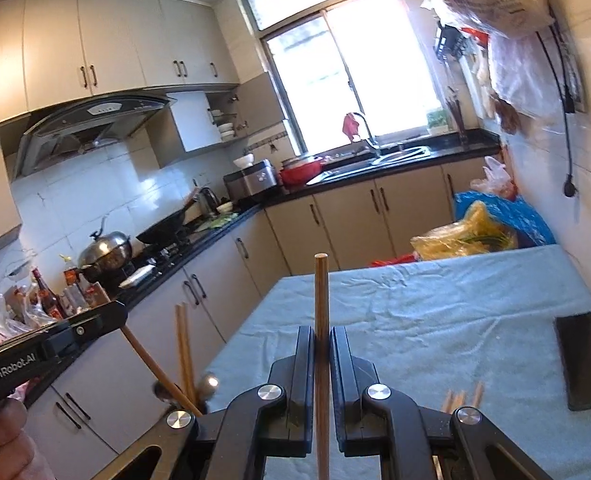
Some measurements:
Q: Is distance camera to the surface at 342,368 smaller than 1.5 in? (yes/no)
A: no
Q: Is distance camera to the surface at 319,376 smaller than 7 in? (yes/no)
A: yes
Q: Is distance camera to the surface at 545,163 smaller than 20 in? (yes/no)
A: no
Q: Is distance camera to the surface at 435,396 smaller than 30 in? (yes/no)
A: yes
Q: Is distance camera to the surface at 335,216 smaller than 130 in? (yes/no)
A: yes
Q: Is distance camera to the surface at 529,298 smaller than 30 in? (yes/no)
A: yes
